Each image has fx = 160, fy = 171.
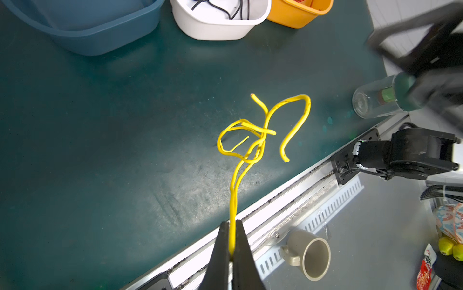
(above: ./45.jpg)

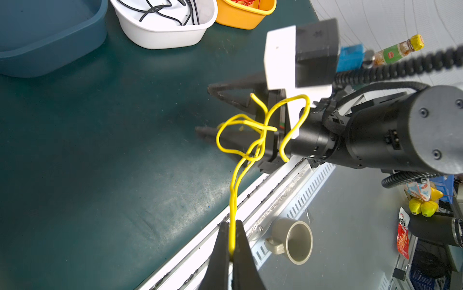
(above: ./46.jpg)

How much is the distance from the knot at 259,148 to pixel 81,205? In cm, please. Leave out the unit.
24.4
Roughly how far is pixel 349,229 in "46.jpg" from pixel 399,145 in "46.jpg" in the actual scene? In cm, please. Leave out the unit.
45.2
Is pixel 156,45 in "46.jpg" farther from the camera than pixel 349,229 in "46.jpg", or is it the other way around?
pixel 349,229 in "46.jpg"
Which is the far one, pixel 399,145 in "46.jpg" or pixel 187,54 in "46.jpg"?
pixel 187,54 in "46.jpg"
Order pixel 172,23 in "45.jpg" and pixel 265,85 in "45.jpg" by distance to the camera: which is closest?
pixel 172,23 in "45.jpg"
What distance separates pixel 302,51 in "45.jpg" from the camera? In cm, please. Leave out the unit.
38.0
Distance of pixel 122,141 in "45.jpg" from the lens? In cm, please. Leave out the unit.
23.5
